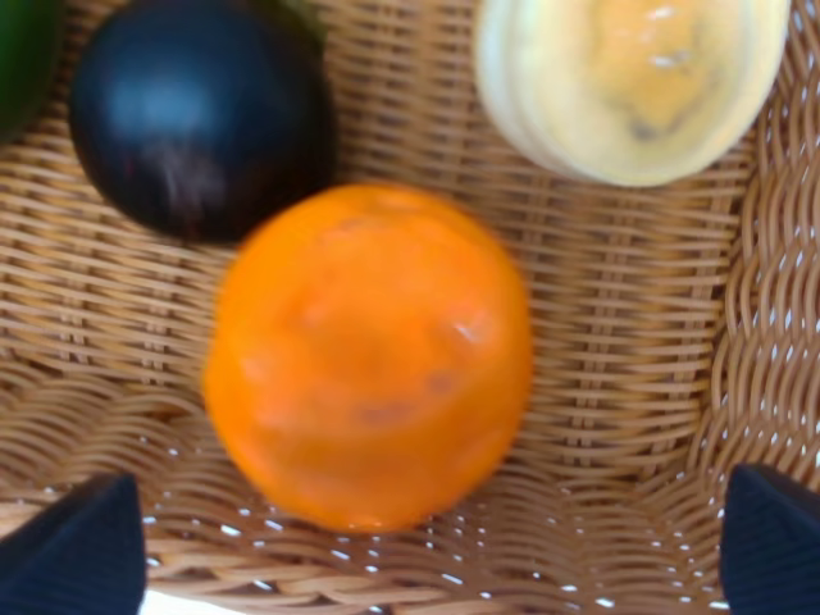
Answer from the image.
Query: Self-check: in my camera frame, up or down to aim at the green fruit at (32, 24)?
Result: Up, in its own frame.
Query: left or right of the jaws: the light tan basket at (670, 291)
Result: Right for the light tan basket.
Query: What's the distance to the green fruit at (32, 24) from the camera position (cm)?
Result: About 20.3cm.
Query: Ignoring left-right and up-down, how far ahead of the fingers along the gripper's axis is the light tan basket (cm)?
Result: Roughly 11.0cm.
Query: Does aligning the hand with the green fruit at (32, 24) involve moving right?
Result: no
